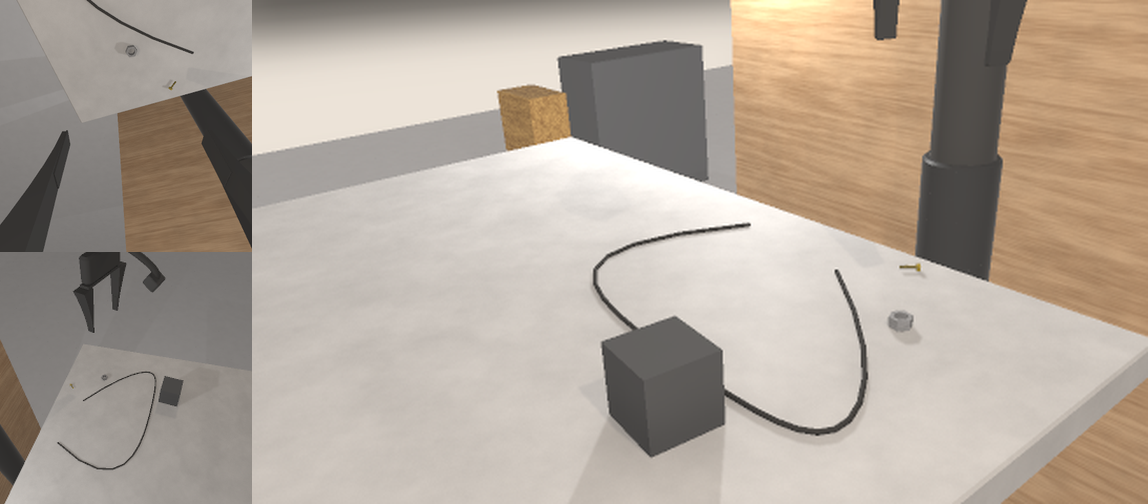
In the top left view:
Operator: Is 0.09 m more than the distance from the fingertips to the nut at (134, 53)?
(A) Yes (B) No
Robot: B
